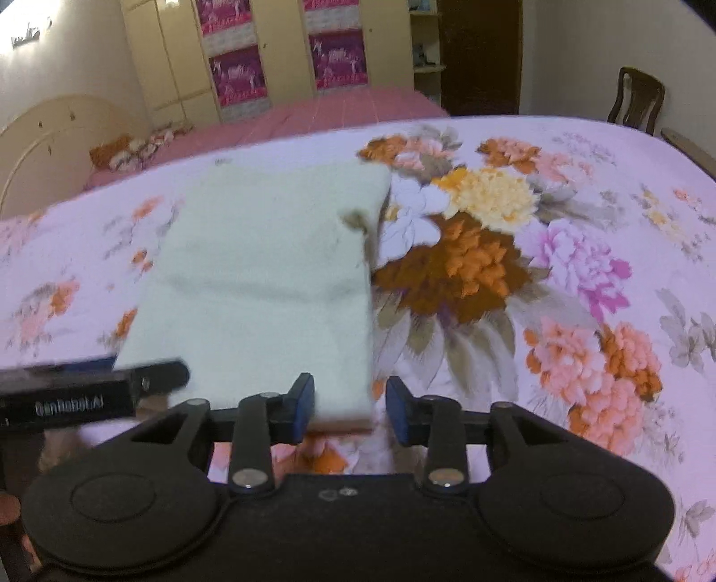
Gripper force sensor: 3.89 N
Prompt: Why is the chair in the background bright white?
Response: The chair in the background is actually dark brown, not white.

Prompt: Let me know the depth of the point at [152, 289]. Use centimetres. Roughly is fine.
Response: 22cm

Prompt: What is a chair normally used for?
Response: Sitting on

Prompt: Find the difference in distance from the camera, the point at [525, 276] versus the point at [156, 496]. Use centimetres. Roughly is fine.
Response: 18cm

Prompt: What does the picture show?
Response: A black gripper is in front of a pale folded cloth lying on a floral-printed surface, with a room with cupboards and a chair behind it.

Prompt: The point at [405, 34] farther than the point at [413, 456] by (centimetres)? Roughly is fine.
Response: 160cm

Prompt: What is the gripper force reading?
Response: 3.89 N

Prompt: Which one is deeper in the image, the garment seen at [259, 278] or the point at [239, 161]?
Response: the point at [239, 161]

